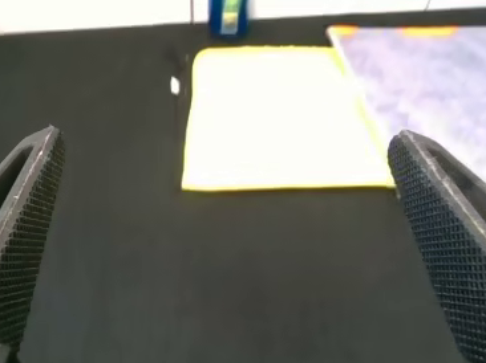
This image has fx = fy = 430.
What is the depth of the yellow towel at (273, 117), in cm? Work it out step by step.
Actual size ≈ 22.6 cm
Endpoints: (187, 119), (368, 115)
Size in pixels = √((368 - 187)² + (119 - 115)²) = 181 px
Depth = focal length · actual size / size in pixels = 430 · 22.6 / 181 = 53.7 cm
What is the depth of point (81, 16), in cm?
66.7
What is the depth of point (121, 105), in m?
0.566
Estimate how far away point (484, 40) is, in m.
0.634
